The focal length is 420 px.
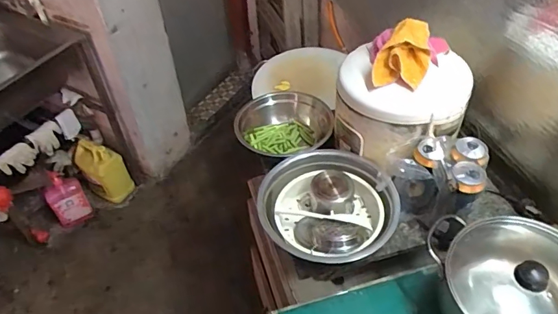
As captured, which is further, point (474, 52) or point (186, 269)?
point (186, 269)

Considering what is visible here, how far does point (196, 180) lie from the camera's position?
2.04 metres

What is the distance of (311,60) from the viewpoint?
137.8 centimetres

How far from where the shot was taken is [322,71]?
134.9cm

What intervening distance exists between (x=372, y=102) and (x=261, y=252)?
620 millimetres

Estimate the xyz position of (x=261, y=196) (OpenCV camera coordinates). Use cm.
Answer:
(-3.5, 7.8, 83.3)

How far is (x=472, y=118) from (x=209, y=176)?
1.31 metres

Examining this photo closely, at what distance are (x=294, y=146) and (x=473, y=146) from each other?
40.7cm

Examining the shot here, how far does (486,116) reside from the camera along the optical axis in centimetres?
99.3

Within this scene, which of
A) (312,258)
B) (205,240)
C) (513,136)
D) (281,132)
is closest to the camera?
(312,258)

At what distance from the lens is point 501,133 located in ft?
3.14

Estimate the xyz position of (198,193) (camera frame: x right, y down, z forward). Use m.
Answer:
(-0.381, 0.170, 1.998)

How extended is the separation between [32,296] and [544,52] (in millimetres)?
1853

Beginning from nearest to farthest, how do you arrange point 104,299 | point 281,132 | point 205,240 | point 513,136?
point 513,136 < point 281,132 < point 104,299 < point 205,240

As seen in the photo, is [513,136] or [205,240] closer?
[513,136]

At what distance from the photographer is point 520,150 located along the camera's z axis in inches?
35.94

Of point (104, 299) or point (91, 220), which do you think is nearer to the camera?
point (104, 299)

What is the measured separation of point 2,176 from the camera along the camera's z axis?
1587mm

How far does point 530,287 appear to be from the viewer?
1.968 feet

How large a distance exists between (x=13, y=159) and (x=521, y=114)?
66.66 inches

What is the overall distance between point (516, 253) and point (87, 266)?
5.266 ft

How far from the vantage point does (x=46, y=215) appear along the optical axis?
1920mm

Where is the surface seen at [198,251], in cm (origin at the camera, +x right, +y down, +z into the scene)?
(-34.7, 40.5, 181.9)
